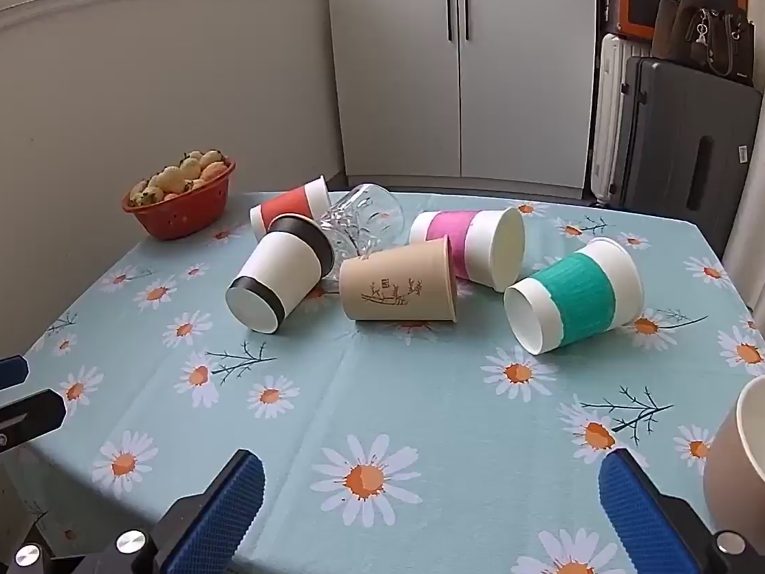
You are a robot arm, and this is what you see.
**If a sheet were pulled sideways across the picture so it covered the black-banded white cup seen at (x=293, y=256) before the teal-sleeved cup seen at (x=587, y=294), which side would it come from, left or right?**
left

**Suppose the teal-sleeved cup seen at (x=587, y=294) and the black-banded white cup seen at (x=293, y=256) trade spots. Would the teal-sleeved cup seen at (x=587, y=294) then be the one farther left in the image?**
yes

